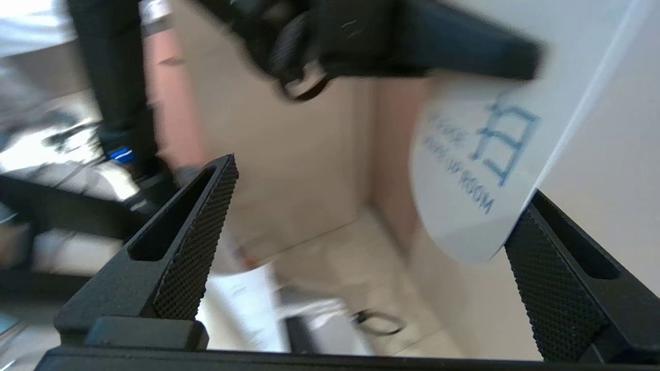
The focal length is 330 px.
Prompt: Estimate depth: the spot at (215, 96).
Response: 69.7 cm

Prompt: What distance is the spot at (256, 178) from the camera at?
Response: 87.0 cm

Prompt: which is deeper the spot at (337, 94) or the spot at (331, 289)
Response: the spot at (331, 289)

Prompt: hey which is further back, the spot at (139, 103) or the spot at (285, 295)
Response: the spot at (285, 295)

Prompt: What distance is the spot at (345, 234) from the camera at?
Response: 115.2 cm

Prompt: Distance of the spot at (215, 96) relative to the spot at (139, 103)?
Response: 23.3 cm

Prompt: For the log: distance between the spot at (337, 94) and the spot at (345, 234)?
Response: 54.8 cm

